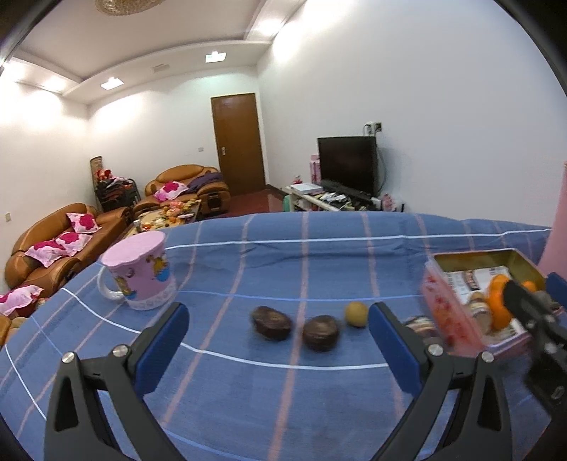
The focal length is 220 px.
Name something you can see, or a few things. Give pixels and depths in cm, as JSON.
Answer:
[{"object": "counter", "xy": [283, 396], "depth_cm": 14.2}, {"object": "small yellow fruit", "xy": [356, 314], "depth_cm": 19.6}]

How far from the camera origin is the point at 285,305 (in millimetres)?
245

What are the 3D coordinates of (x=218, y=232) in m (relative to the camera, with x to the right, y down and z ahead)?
(-0.097, -0.017, 0.346)

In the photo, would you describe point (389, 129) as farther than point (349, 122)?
No

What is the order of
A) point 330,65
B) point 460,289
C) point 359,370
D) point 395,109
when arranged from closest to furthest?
point 359,370
point 460,289
point 395,109
point 330,65

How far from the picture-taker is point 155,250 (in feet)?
0.808

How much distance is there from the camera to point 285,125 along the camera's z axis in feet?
9.750

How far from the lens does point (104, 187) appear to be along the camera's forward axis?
2.864 m

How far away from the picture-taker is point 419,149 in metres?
1.065

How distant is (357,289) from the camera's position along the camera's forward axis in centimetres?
25.1

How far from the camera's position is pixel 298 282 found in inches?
10.84

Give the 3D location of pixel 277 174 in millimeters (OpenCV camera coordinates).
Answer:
(1, -1243, 3832)

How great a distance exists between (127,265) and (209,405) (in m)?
0.184

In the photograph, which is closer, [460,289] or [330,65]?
[460,289]

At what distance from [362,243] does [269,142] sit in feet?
13.387

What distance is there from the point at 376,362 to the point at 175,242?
0.362 m

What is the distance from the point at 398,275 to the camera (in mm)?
254

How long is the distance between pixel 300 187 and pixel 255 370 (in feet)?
7.073
